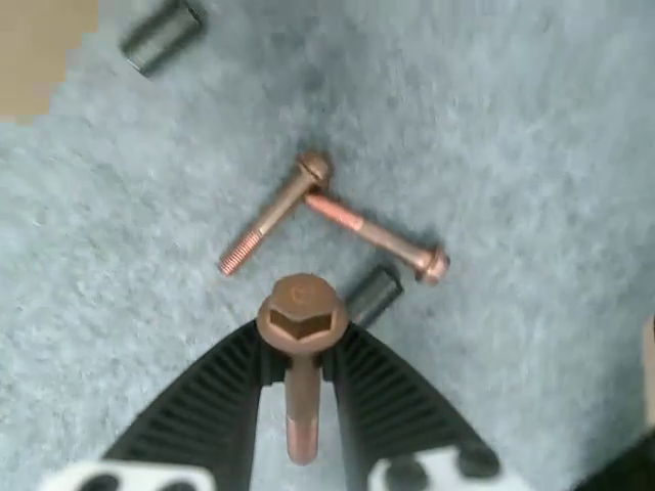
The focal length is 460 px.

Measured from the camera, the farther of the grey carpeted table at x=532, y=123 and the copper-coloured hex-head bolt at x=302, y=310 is the grey carpeted table.
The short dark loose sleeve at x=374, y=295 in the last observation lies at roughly twenty-one centimetres from the camera.
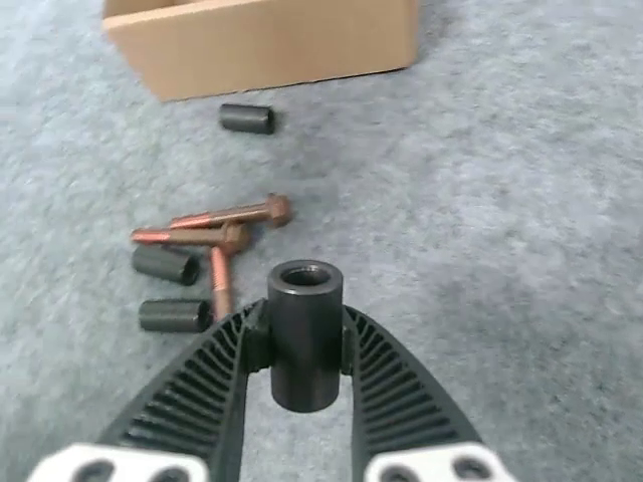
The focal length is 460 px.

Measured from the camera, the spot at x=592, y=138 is twenty-six centimetres away.
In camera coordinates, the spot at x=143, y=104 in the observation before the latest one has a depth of nineteen centimetres.
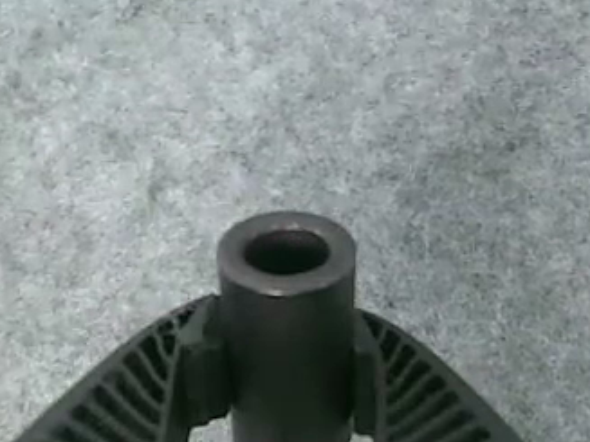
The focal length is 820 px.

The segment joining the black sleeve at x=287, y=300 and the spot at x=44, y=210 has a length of seventeen centimetres.
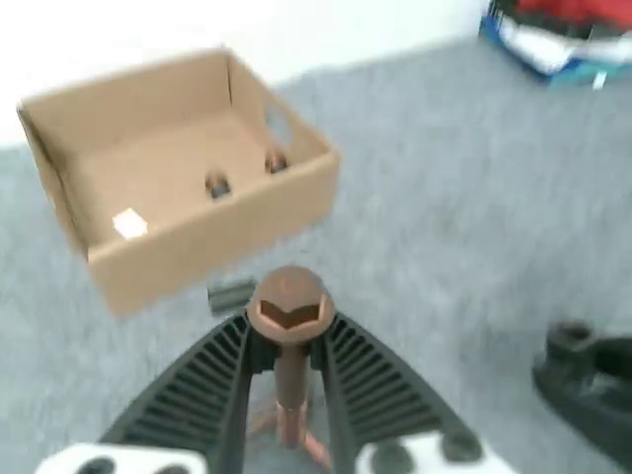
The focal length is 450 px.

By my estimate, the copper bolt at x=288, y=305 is ten centimetres from the camera.
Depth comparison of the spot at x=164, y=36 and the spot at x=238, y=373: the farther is the spot at x=164, y=36.
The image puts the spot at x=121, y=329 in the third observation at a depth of twenty-four centimetres.
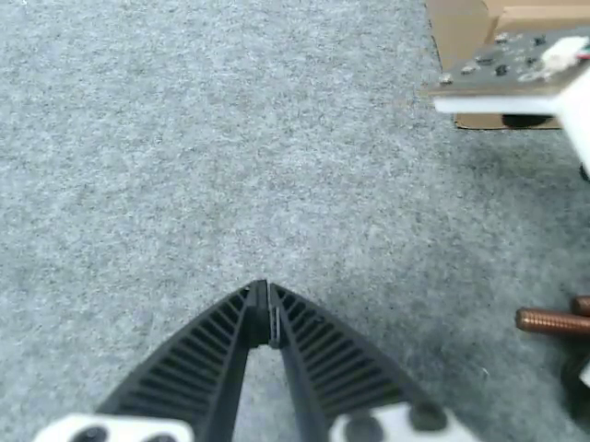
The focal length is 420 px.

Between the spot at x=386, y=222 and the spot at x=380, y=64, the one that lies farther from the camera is the spot at x=380, y=64.
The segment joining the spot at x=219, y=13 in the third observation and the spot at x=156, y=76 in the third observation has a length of three centimetres.
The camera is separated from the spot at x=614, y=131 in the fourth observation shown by forty-seven centimetres.
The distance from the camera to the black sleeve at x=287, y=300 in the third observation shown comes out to eleven centimetres.
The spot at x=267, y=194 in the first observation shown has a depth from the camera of twenty-one centimetres.
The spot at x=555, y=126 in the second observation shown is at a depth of twenty-six centimetres.
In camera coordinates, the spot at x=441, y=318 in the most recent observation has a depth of fourteen centimetres.
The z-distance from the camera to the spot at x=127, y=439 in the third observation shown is ten centimetres.
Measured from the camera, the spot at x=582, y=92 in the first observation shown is twenty centimetres away.
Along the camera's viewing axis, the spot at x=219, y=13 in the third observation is twenty-seven centimetres out.
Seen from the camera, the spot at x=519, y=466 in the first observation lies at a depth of twenty-seven centimetres.
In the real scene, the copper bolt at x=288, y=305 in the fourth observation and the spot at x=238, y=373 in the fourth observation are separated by two centimetres, point to point.
